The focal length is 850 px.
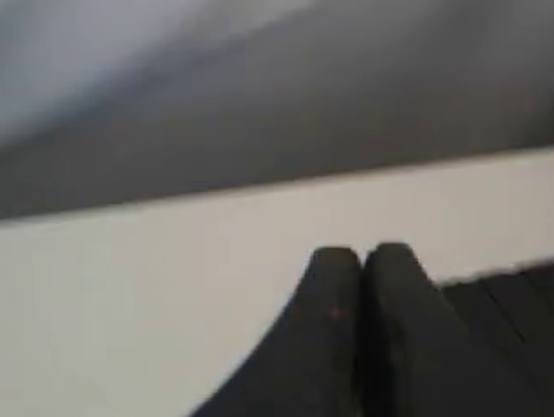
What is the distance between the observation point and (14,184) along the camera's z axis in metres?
1.10

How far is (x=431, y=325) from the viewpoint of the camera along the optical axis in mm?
93

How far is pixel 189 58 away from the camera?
1.05 meters

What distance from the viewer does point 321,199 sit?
816 mm

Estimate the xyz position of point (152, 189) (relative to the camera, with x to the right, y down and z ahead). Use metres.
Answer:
(-0.166, -0.027, 1.175)

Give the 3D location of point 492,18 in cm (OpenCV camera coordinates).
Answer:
(29.4, -25.9, 113.7)

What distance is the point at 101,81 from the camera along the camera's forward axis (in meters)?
1.03

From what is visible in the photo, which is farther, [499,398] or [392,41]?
[392,41]

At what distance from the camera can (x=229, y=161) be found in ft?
3.87

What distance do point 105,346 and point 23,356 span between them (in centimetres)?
5.7

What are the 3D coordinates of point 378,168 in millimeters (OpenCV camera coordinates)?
(151, -59, 1266)

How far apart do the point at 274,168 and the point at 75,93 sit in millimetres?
305

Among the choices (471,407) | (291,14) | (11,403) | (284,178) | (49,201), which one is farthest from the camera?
(284,178)

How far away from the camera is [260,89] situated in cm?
111.2

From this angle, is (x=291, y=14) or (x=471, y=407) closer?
(x=471, y=407)

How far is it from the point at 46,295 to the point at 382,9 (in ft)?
1.92

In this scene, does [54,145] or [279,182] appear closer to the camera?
[54,145]

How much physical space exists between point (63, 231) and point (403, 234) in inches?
11.72

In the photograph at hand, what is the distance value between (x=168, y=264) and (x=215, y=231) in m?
0.06

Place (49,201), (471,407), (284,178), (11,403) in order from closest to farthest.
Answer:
(471,407) → (11,403) → (49,201) → (284,178)

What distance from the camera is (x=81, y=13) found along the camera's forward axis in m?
0.96

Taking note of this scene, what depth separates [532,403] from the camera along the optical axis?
0.08 meters

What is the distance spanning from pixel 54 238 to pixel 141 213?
0.08 meters
